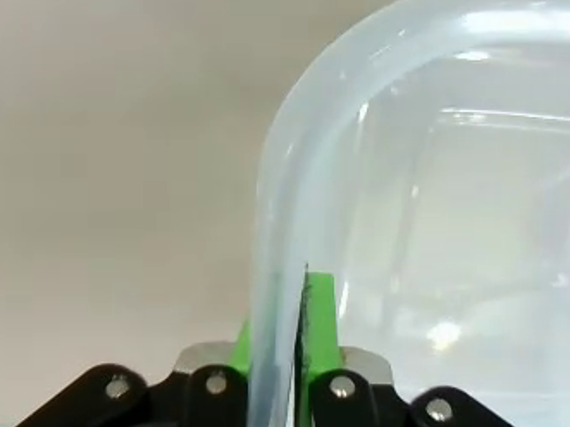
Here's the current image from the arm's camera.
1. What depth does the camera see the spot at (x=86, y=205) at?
It's roughly 33.3 centimeters from the lens.
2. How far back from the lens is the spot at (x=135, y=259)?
It's about 35.0 centimeters away.
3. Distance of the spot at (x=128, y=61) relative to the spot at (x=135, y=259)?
That's roughly 11.4 centimeters.
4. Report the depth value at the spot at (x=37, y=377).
About 38.6 centimeters from the camera.
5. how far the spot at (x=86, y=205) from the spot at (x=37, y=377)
My estimate is 13.9 centimeters.
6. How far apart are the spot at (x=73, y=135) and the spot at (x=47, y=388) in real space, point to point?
Close to 18.4 centimeters.
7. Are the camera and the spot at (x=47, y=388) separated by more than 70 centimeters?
no
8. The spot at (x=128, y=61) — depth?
30.0 centimeters from the camera.
